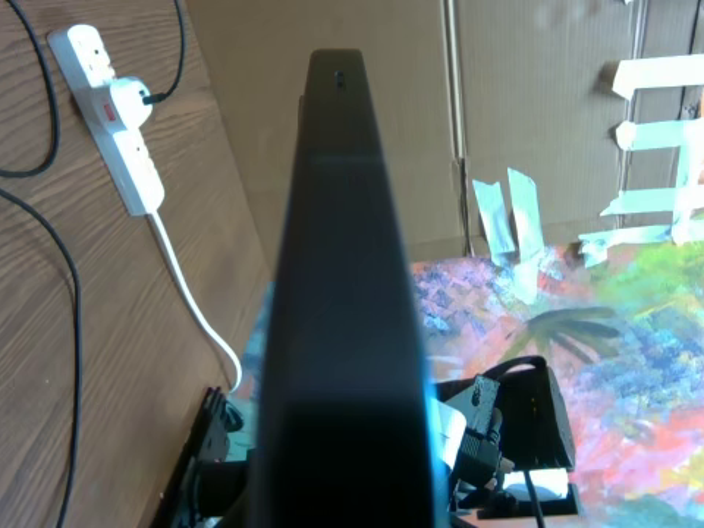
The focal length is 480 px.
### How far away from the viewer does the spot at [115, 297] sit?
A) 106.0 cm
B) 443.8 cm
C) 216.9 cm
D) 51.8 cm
D)

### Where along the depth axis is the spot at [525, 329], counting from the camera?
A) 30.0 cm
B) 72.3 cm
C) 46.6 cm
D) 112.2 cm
D)

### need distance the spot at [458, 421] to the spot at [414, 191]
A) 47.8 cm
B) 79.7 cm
B)

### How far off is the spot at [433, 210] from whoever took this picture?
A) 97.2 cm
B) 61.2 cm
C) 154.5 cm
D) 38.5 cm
A)

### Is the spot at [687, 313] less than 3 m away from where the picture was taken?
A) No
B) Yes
B)

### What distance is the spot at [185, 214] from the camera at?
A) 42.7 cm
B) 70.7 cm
B)

